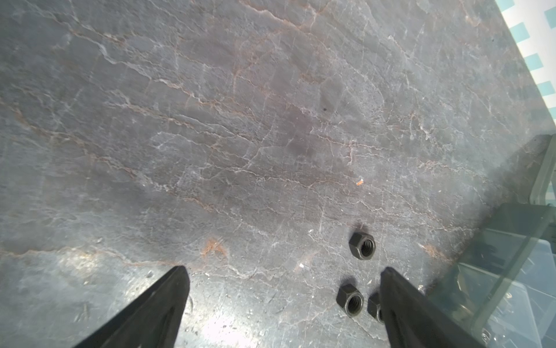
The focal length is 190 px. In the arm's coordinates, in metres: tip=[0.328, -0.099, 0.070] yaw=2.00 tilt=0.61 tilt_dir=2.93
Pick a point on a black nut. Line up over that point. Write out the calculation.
Black nut: pixel (373, 307)
Spot straight below the gripper: (251, 240)
Offset right in the image ≈ 0.116 m
Offset up in the image ≈ -0.073 m
Image right, in the arm's axes = (cos(yaw), sin(yaw)) = (cos(2.00), sin(2.00)) = (-0.416, 0.909)
Image up, in the arm's axes = (-sin(yaw), cos(yaw)) = (-0.909, -0.416)
Move = offset right × image right + offset up × image up = 0.116 × (-0.416, 0.909) + (-0.073) × (-0.909, -0.416) = (0.018, 0.136) m
New position = tip + move = (0.328, -0.099) + (0.018, 0.136) = (0.346, 0.037) m
Length of the move = √(0.018² + 0.136²) = 0.137 m
Lined up before moving (within 0.02 m)? 0.137 ≥ 0.02, so no
